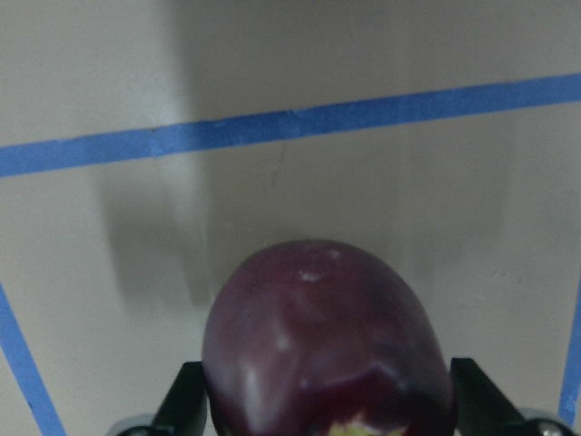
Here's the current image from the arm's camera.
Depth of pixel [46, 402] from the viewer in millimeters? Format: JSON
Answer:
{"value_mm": 176}
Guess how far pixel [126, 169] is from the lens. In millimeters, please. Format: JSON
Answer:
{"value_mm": 144}
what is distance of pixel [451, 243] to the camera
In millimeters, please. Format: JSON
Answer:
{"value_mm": 170}
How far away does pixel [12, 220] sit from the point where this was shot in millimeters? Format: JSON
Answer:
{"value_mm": 146}
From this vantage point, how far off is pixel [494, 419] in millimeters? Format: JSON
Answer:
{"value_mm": 113}
